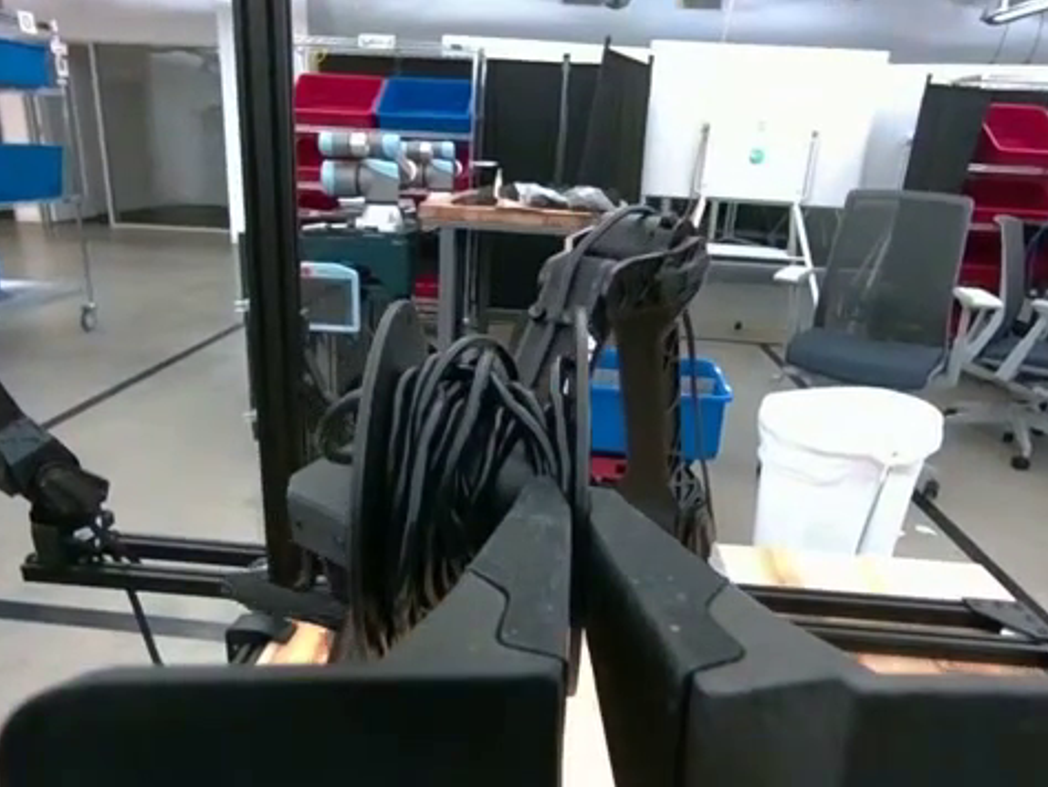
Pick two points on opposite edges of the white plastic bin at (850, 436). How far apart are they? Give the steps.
True size ≈ 38.1 cm
Edge pixels: (764, 467), (920, 472)
Apparent size = √((920 - 764)² + (472 - 467)²) = 156 px
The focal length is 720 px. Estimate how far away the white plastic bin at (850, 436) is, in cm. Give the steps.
Depth = focal length · true size / apparent size = 720 · 38.1 / 156 = 175.8 cm
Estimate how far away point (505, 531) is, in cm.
8.6
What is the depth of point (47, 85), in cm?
379.6
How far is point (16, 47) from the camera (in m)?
3.599
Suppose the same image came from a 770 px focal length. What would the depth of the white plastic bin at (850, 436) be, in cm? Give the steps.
Depth = focal length · true size / apparent size = 770 · 38.1 / 156 = 188.1 cm
